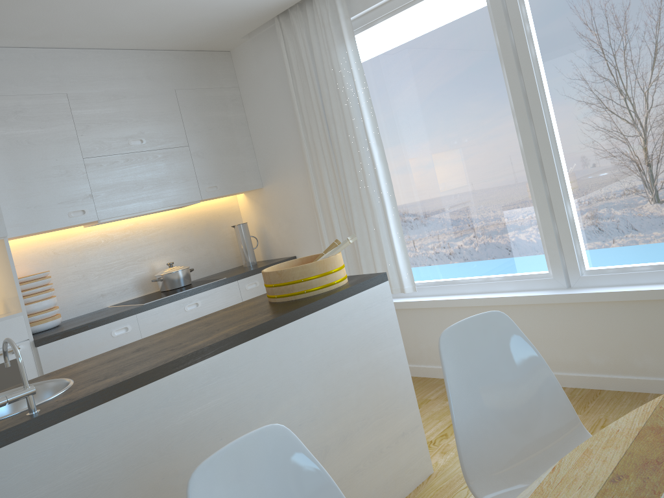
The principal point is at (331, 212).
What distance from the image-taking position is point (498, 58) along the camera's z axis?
324 cm

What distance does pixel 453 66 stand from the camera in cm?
344

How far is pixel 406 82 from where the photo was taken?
3.70 metres

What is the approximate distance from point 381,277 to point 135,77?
255 cm

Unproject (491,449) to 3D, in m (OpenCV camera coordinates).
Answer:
(0.44, 0.65, 1.58)

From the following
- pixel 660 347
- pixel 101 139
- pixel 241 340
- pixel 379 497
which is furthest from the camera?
pixel 101 139

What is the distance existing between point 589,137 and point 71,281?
339cm

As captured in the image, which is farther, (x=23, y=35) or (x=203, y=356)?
(x=23, y=35)

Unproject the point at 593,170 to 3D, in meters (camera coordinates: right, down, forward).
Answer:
(1.37, -0.22, 2.99)

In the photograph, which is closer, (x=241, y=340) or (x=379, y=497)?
(x=241, y=340)

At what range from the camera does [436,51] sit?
3502 millimetres

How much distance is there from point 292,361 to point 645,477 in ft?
4.45

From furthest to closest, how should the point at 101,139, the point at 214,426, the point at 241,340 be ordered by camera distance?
1. the point at 101,139
2. the point at 241,340
3. the point at 214,426

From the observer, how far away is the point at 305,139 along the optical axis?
4219 mm

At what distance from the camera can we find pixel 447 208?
3655 millimetres

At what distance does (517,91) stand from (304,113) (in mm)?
1584

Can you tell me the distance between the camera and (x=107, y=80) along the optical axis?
3.94 metres

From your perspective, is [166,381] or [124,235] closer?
[166,381]

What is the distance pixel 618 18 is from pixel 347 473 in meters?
2.44

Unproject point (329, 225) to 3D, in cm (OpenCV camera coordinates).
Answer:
(-2, 9, 419)

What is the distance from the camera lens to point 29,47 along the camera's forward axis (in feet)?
11.8

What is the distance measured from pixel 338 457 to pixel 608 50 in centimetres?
229

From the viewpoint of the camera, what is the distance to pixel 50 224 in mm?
3549
